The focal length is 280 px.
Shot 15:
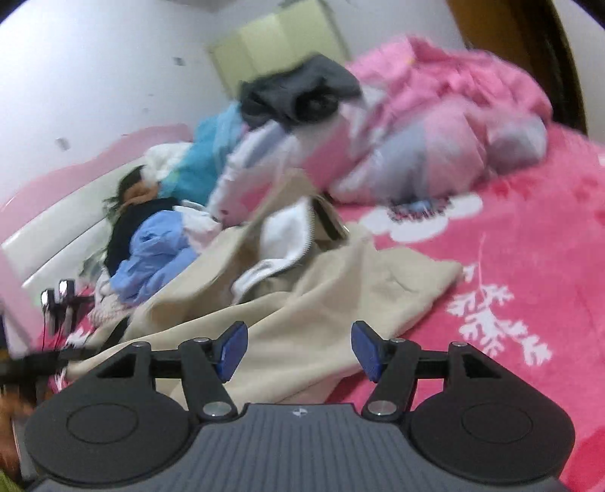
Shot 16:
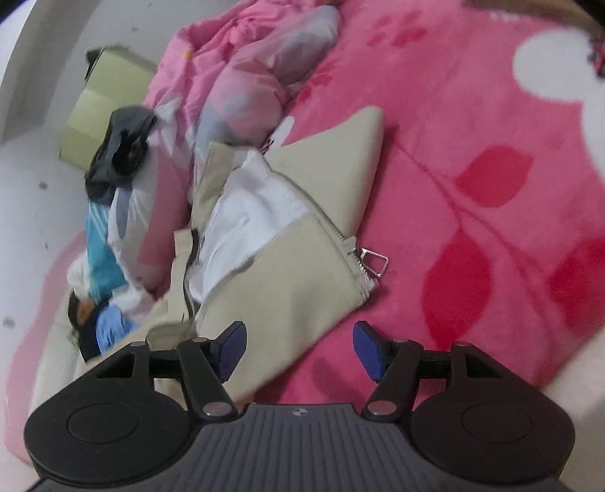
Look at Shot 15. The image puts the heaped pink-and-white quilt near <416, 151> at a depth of 17.9 inches.
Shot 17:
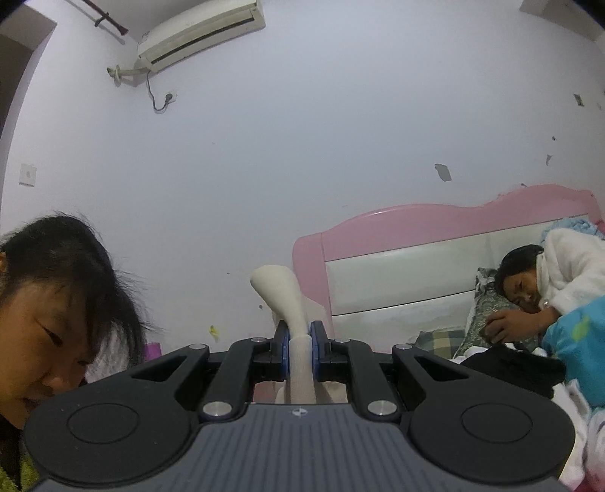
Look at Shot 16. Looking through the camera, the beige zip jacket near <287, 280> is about 7.2 inches away.
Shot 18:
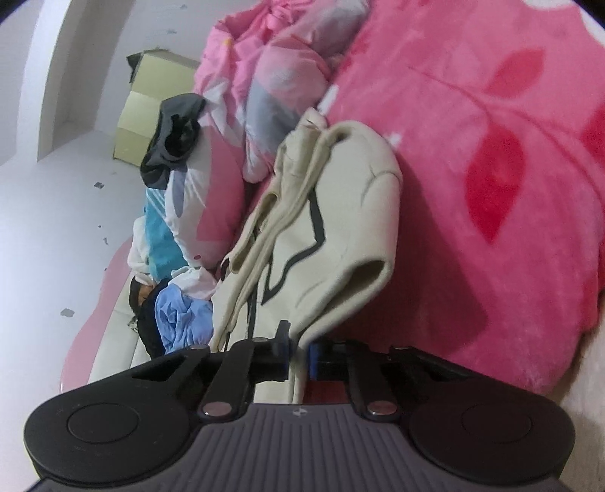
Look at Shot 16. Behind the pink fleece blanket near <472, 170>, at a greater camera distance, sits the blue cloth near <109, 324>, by 17.1 inches.
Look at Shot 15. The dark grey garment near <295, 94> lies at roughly 19.3 inches from the camera.
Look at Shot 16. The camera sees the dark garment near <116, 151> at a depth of 19.5 inches.
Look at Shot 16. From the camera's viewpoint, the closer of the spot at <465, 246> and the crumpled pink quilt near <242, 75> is the spot at <465, 246>.
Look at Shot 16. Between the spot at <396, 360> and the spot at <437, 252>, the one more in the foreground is the spot at <396, 360>.
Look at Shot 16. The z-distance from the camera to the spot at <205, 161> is 21.1 inches.
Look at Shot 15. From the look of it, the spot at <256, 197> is 24.0 inches from the camera.
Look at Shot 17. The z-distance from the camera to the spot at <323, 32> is 41.1 inches.
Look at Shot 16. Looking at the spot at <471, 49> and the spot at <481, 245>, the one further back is the spot at <471, 49>.
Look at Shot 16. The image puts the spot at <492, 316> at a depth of 4.2 inches.
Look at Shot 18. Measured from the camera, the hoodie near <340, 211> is 9.3 inches away.
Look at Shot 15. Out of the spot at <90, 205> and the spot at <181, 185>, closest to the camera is the spot at <181, 185>.
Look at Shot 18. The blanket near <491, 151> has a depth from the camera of 4.2 inches.
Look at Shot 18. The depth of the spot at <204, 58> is 27.1 inches.
